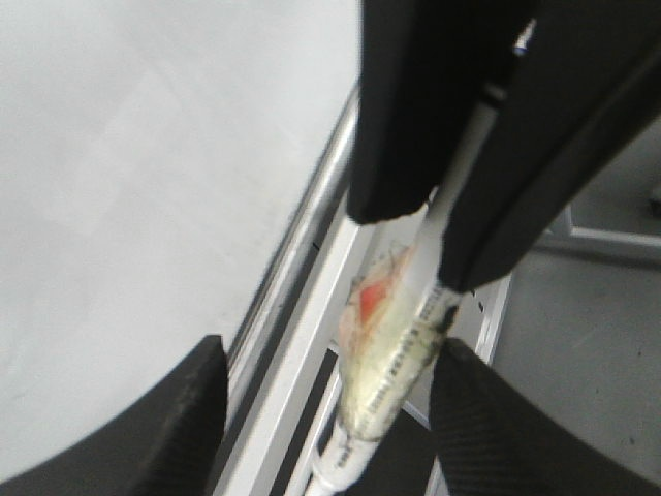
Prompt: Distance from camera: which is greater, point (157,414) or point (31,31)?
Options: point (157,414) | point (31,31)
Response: point (31,31)

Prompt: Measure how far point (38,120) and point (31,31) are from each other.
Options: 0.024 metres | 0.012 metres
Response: 0.024 metres

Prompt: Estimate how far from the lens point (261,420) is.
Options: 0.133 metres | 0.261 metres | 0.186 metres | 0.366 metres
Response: 0.261 metres

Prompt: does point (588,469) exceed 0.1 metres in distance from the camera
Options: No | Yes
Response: No

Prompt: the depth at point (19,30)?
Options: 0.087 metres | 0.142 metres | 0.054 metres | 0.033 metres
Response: 0.142 metres

